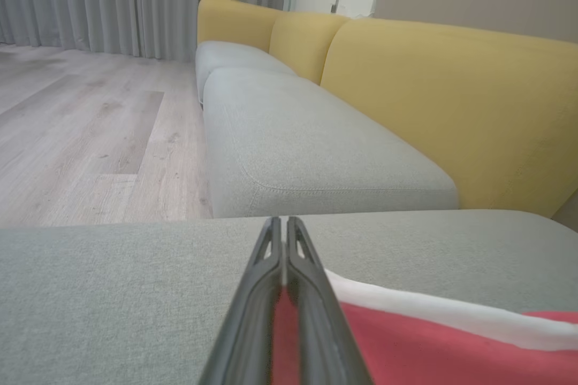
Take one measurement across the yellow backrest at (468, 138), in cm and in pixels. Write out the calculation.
True size ≈ 45.0 cm
Endpoints: (460, 198), (483, 30)
Apparent size = √((483 - 460)² + (198 - 30)²) = 170 px
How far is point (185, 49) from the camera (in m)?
2.96
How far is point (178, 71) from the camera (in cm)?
257.5
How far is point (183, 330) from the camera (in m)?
0.19
